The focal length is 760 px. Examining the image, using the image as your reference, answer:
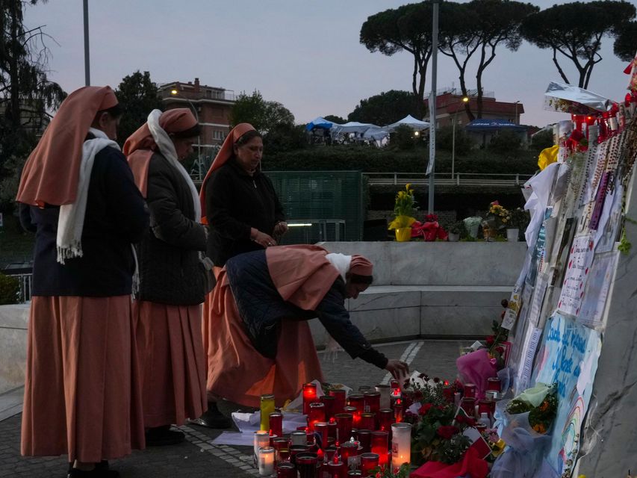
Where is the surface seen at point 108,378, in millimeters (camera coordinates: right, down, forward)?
(-1008, 669, 3644)

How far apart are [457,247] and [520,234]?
163 centimetres

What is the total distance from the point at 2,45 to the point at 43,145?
36.3 m

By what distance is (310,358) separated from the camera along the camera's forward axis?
16.6 ft

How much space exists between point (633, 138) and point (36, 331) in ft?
9.38

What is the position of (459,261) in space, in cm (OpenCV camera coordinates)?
(189, 30, 1021)

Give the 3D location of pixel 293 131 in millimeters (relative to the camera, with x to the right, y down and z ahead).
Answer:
(-1411, -5954, 42238)

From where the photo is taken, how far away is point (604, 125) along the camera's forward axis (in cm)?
391

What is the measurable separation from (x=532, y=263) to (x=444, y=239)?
5297mm

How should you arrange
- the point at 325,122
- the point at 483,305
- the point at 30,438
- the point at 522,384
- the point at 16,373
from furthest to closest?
the point at 325,122 → the point at 483,305 → the point at 16,373 → the point at 522,384 → the point at 30,438

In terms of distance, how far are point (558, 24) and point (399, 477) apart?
60.0 meters

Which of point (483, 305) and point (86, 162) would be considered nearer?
point (86, 162)

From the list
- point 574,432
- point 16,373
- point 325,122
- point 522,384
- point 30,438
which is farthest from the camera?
point 325,122

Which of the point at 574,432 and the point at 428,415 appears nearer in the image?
the point at 574,432

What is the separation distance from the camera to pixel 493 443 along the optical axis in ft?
12.4

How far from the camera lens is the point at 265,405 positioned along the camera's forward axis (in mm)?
4360

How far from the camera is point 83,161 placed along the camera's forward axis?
358 cm

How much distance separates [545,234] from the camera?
4.89 metres

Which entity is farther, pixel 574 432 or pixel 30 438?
pixel 30 438

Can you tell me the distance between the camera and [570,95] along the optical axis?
4.85 m

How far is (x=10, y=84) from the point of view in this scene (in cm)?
3682

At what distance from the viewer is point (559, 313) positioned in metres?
3.77

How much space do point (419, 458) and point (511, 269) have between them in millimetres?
6691
